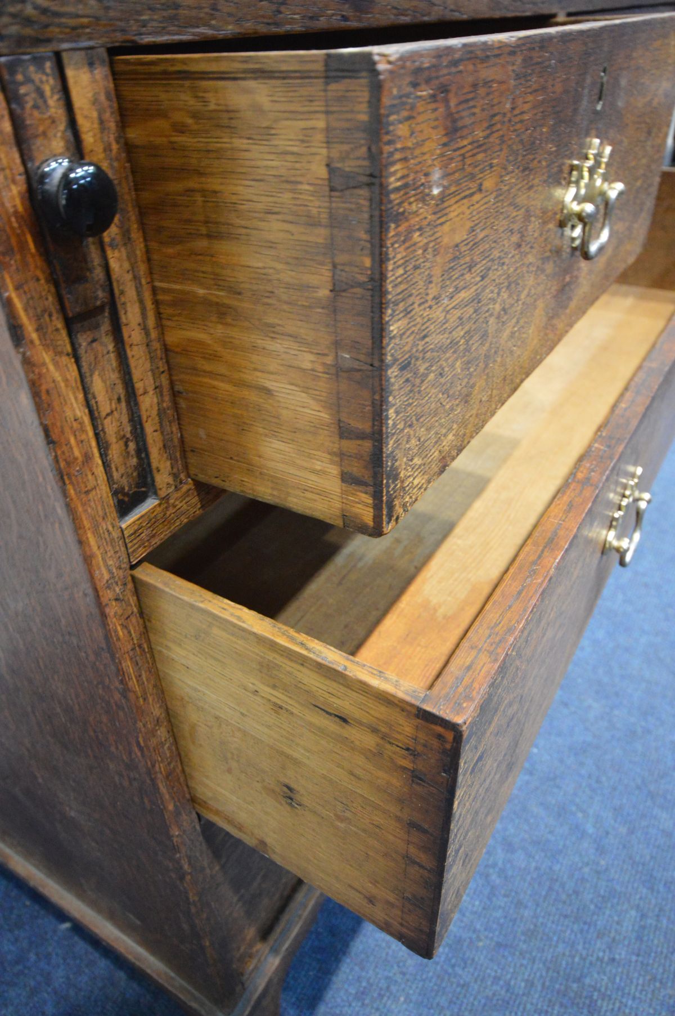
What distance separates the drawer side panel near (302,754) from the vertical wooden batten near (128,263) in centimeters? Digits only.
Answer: 21.8
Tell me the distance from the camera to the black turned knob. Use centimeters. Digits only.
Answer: 32.0
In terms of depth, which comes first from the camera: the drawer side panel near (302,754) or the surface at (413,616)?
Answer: drawer side panel near (302,754)
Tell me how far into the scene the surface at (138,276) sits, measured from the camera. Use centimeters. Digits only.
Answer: 37.8
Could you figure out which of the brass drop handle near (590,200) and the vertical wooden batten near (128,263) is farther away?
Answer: brass drop handle
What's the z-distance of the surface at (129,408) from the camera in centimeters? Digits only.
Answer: 39.5
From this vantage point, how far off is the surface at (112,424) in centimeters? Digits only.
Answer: 38.7
